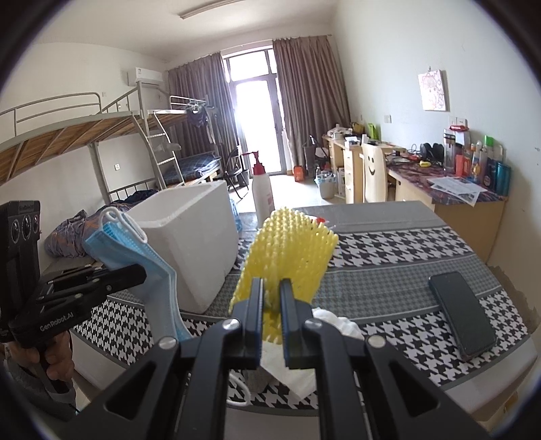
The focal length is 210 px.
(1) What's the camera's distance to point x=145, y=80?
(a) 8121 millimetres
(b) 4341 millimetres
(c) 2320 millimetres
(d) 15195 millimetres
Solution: (c)
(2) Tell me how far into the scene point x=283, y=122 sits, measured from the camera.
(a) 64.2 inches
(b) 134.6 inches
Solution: (b)
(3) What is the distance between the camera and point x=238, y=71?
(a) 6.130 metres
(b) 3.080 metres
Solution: (b)
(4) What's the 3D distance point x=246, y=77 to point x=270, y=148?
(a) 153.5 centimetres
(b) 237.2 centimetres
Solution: (a)
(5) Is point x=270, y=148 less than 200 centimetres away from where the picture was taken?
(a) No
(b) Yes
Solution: (a)
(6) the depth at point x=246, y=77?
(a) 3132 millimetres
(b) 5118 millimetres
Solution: (a)
